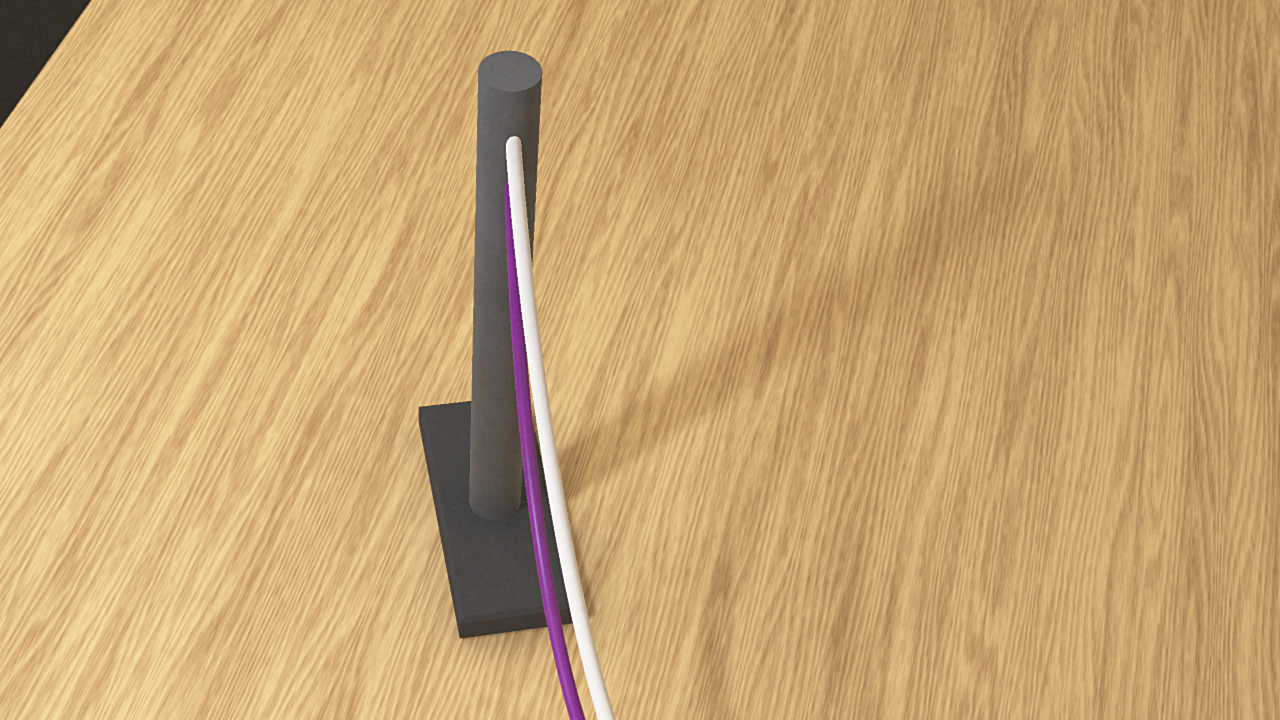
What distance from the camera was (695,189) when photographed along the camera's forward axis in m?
1.053

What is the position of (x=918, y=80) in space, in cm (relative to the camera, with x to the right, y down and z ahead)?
(15.8, -15.8, 113.0)

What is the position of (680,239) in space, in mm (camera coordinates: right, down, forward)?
(21, -62, 1026)

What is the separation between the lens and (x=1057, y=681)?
85.8 centimetres

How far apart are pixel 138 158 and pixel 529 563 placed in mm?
337

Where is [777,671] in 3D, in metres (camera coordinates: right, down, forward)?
(0.059, 0.133, 0.850)

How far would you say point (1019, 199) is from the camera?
106.7cm

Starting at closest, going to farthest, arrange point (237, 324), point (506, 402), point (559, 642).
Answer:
1. point (559, 642)
2. point (506, 402)
3. point (237, 324)

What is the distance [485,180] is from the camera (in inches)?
28.81

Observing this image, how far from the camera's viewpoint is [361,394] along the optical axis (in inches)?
36.95

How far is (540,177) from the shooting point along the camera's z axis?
1.050 metres

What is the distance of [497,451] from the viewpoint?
84.0 centimetres

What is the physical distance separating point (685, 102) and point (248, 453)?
33.5 cm

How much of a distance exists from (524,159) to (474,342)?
0.343 ft

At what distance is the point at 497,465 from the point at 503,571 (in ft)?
0.154

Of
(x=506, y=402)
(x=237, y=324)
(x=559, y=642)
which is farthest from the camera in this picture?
(x=237, y=324)

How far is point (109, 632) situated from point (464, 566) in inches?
5.93

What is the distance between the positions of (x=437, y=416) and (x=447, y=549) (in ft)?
0.247

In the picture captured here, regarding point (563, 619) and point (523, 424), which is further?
point (563, 619)

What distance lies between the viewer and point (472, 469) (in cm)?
85.8

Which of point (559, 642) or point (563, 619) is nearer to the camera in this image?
point (559, 642)

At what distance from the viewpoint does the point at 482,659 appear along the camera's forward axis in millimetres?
843
